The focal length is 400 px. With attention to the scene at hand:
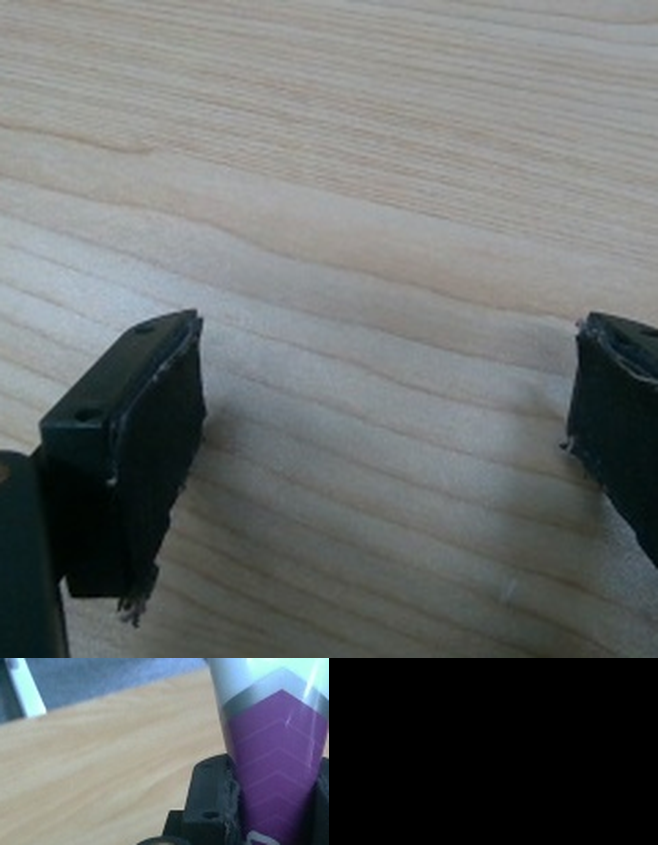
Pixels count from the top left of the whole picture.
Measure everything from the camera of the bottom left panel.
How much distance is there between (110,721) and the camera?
0.358 metres

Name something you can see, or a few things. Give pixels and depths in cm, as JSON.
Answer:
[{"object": "toothpaste tube", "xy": [278, 695], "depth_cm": 8.0}]

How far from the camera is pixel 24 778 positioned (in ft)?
1.024

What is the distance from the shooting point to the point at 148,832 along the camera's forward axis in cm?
26.6

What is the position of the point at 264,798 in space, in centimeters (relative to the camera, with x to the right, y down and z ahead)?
(2.3, 1.0, 8.7)

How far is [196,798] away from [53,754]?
0.262m

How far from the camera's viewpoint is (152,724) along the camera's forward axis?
0.351 m

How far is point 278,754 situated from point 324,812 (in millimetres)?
16

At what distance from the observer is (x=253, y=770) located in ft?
0.284

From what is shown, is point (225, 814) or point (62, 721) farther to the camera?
point (62, 721)

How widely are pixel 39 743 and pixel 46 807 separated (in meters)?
0.071

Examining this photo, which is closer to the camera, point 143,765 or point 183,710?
point 143,765

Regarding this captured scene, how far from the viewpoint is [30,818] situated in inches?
11.13

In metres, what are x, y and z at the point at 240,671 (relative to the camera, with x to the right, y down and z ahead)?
(0.016, -0.016, 0.080)

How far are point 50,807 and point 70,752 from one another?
5.7 cm

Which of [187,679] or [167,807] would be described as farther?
[187,679]

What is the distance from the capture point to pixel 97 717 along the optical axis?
0.364 m

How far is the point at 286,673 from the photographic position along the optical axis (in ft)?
0.258
